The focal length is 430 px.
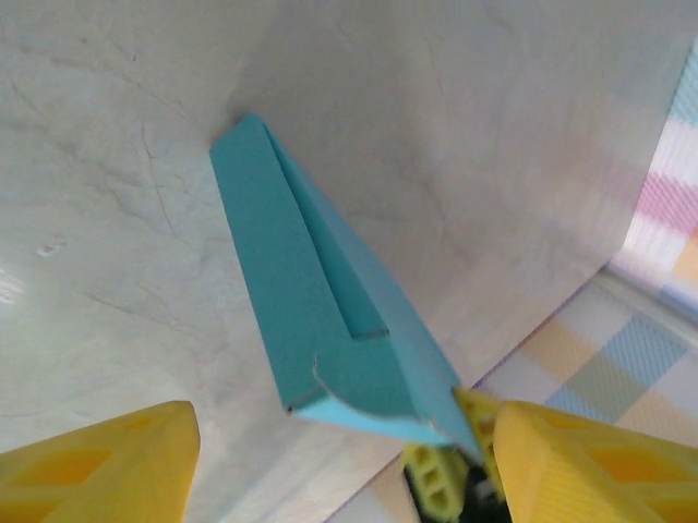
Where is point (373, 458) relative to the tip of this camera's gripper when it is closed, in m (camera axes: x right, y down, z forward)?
(0.042, 0.238, 0.504)

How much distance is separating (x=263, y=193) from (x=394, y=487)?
2.185ft

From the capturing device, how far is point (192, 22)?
0.552ft

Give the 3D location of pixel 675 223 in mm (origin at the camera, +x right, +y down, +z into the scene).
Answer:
(469, -55, 597)

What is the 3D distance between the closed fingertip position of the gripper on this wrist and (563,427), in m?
0.043

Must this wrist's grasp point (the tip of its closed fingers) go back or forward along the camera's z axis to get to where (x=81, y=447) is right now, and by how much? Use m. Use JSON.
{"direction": "back", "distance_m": 0.022}

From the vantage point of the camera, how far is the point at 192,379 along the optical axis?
0.288 m

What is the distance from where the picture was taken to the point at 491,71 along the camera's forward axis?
284mm

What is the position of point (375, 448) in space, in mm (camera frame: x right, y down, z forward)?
(44, 250, 575)

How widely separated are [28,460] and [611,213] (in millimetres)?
674

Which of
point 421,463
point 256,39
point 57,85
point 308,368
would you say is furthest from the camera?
point 421,463

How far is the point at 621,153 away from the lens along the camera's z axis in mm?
488

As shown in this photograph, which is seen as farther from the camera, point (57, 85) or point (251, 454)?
point (251, 454)

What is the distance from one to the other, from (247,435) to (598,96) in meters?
0.435

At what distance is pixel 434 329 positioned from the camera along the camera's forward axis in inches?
18.35

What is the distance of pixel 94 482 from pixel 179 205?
0.546ft

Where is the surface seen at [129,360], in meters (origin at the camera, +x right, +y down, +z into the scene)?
(-0.124, 0.056, 0.247)

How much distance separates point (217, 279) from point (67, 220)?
0.086 m

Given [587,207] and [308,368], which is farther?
[587,207]

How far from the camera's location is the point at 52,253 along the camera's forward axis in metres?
0.188

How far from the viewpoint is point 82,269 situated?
200 mm

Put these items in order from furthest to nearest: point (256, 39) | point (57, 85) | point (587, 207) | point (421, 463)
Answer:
point (587, 207) → point (421, 463) → point (256, 39) → point (57, 85)

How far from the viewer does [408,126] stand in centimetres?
27.0

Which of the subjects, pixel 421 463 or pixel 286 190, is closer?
pixel 286 190

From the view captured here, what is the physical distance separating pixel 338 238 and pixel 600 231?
1.910 feet

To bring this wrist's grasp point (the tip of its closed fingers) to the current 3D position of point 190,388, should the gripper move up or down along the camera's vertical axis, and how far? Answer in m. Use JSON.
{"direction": "down", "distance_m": 0.051}

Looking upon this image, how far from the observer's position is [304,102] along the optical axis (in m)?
0.218
